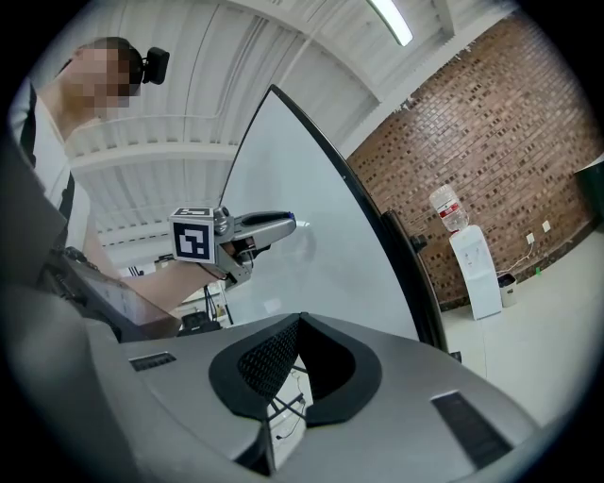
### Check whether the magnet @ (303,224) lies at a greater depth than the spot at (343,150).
no

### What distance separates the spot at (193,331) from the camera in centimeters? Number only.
139

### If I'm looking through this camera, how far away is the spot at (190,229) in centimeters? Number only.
16

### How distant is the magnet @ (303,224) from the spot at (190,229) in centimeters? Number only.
26

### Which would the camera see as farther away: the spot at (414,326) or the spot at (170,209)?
spot at (170,209)

